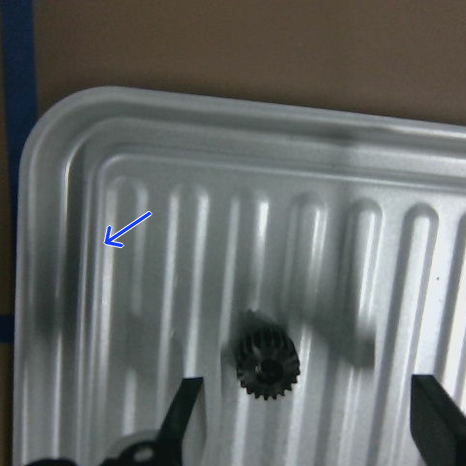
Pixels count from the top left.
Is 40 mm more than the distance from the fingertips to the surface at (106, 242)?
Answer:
No.
